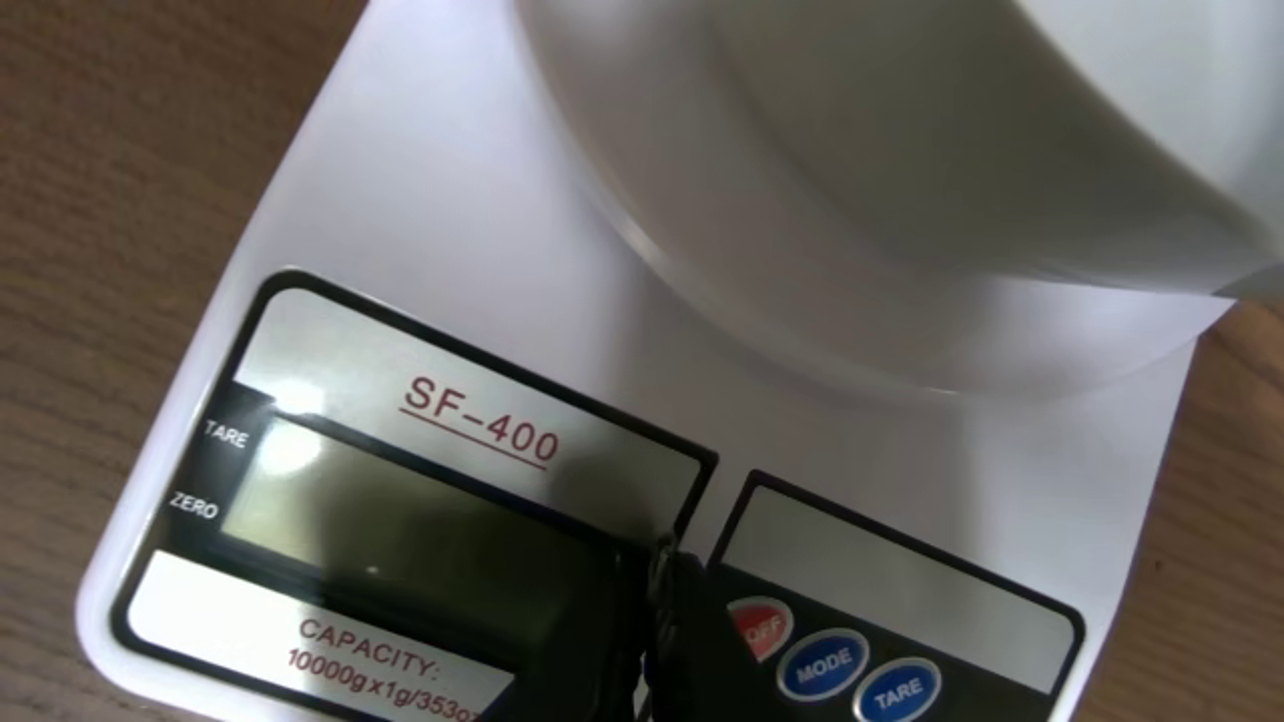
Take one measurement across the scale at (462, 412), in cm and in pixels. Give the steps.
Physical span: about 15.0 cm
Edges: (227, 269), (1093, 662)
Span in the image = sqrt((1093 - 227)^2 + (662 - 269)^2) = 951 px
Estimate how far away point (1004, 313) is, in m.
0.10
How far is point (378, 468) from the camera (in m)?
0.09
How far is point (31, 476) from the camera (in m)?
0.10
